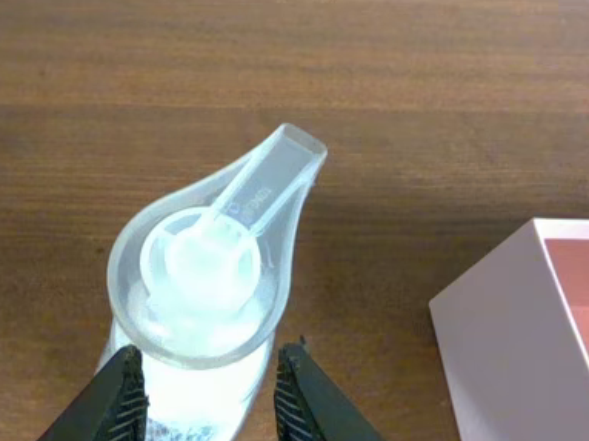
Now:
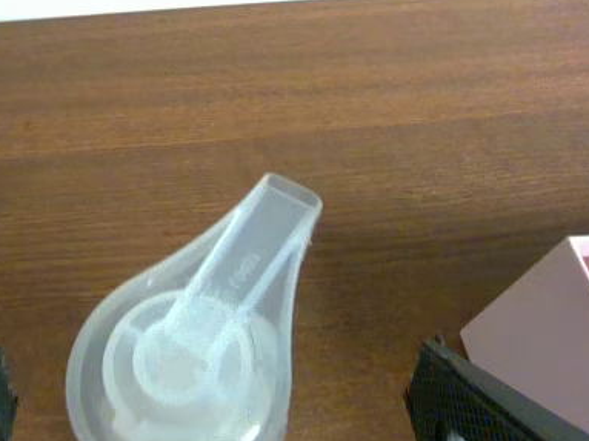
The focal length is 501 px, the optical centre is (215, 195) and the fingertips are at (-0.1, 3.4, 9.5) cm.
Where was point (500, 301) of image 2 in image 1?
[467, 276]
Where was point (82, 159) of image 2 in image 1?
[92, 111]
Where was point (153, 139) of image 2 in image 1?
[161, 99]
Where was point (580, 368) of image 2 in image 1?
[528, 333]
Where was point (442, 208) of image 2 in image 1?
[426, 191]
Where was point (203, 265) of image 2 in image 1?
[227, 188]
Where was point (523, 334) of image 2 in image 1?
[483, 305]
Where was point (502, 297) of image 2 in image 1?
[469, 271]
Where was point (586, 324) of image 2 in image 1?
[538, 298]
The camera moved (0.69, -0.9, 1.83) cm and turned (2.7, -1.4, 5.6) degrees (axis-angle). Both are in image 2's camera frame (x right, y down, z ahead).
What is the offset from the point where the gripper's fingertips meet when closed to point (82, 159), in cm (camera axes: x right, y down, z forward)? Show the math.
Match in image 1: (92, 111)
Lens distortion: small
With the camera's turn undone = (92, 111) rotated by (-2.7, 1.4, -5.6) degrees = (99, 147)
Disparity in x = 99 - 82 = 17 px
Pixels from centre = 99 - 215 = -116 px
Depth = (focal length * move right - pixels from centre * move ahead) / disparity = (501 * 0.69 - (-116) * 1.83) / 17 = (345.69 - (-212.28)) / 17 = 557.97 / 17 = 32.8 cm
Right of the camera = (x - centre x) * depth / focal length = (82 - 215) * 32.8 / 501 = -8.7 cm
Down from the camera = (y - centre y) * depth / focal length = (159 - 195) * 32.8 / 501 = -2.4 cm
Offset = (right, down, depth) - fingertips = (-8.7, -2.4, 32.8) - (-0.1, 3.4, 9.5) = (-8.6, -5.8, 23.3) cm
Between the fingers? no
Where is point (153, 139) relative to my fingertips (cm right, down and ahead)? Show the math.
Match in image 1: (161, 99)
Lens distortion: small
With the camera's turn undone = (161, 99) rotated by (-2.7, 1.4, -5.6) degrees = (166, 129)
Disparity in x = 166 - 153 = 13 px
Pixels from centre = 166 - 215 = -49 px
Depth = (focal length * move right - pixels from centre * move ahead) / disparity = (501 * 0.69 - (-49) * 1.83) / 13 = (345.69 - (-89.67)) / 13 = 435.36 / 13 = 33.5 cm
Right of the camera = (x - centre x) * depth / focal length = (153 - 215) * 33.5 / 501 = -4.1 cm
Down from the camera = (y - centre y) * depth / focal length = (139 - 195) * 33.5 / 501 = -3.7 cm
Offset = (right, down, depth) - fingertips = (-4.1, -3.7, 33.5) - (-0.1, 3.4, 9.5) = (-4.0, -7.1, 24.0) cm
Between the fingers? no
